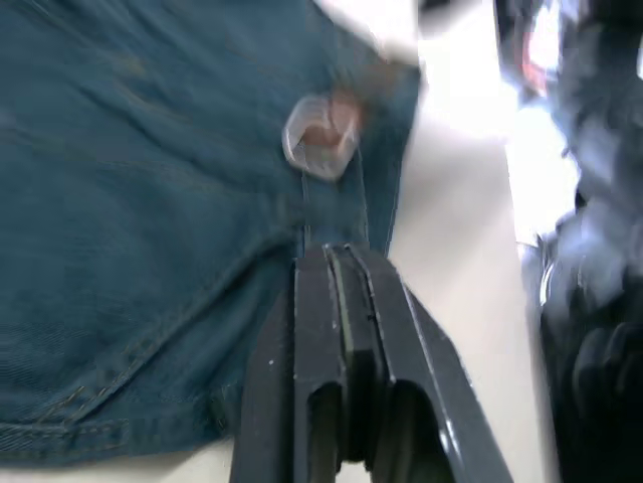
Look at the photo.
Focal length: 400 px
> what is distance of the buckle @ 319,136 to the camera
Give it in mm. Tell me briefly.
Seen from the camera, the buckle @ 319,136 lies at a depth of 272mm.
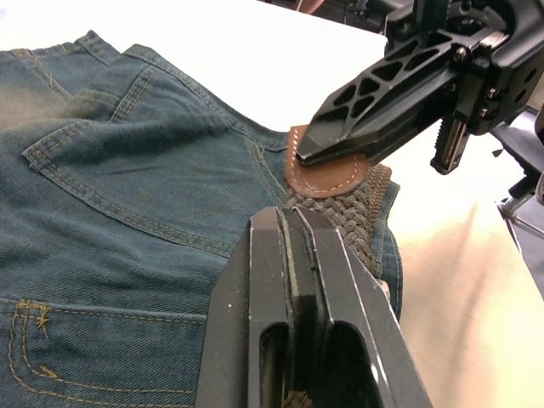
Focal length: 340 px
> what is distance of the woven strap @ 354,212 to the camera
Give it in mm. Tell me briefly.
Seen from the camera, the woven strap @ 354,212 lies at a depth of 121mm.
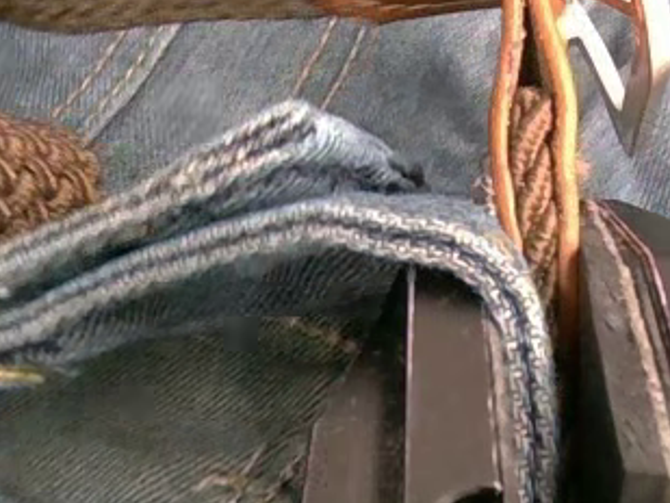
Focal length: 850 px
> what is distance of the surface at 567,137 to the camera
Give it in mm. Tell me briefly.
Seen from the camera, the surface at 567,137 lies at a depth of 77mm.
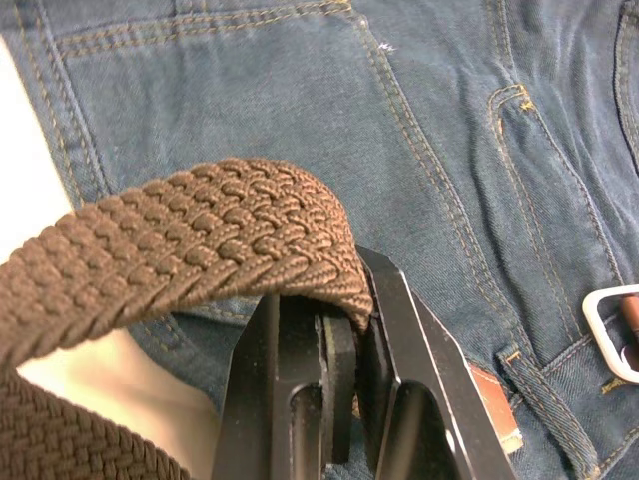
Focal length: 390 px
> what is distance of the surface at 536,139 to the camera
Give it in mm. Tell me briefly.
Seen from the camera, the surface at 536,139 lies at a depth of 222mm.
